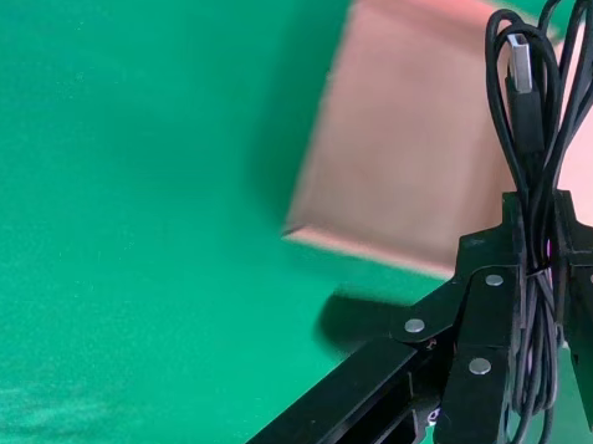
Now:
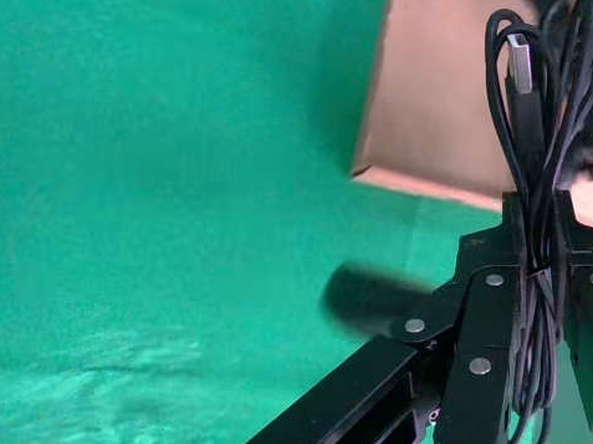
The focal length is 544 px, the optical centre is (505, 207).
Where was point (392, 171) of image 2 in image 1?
[327, 230]
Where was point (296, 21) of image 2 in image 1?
[237, 73]
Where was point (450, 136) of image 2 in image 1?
[393, 194]
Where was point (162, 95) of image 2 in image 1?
[84, 144]
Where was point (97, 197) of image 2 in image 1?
[2, 248]
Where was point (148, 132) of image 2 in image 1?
[66, 182]
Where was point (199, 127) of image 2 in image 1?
[122, 178]
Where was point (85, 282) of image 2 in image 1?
out of view
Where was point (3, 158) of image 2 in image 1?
out of view
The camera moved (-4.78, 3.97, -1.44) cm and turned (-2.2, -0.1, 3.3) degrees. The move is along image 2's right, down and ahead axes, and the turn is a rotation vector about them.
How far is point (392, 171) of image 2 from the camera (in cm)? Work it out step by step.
Same point in image 1: (327, 230)
Lens distortion: small
With the camera's turn undone = (327, 230) rotated by (2.2, 0.1, -3.3) degrees = (329, 219)
Parallax in x = 329 - 392 = -63 px
Pixels from centre = 329 - 505 = -176 px
Depth = (focal length * move right - pixels from centre * move ahead) / parallax = (544 * (-4.78) - (-176) * (-1.44)) / (-63) = (-2600.32 - 253.44) / (-63) = -2853.76 / (-63) = 45.3 cm
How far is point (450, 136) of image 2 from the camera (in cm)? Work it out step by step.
Same point in image 1: (393, 194)
Lens distortion: small
With the camera's turn undone = (393, 194) rotated by (2.2, 0.1, -3.3) degrees = (393, 180)
Parallax in x = 393 - 450 = -57 px
Pixels from centre = 393 - 505 = -112 px
Depth = (focal length * move right - pixels from centre * move ahead) / parallax = (544 * (-4.78) - (-112) * (-1.44)) / (-57) = (-2600.32 - 161.28) / (-57) = -2761.6 / (-57) = 48.4 cm
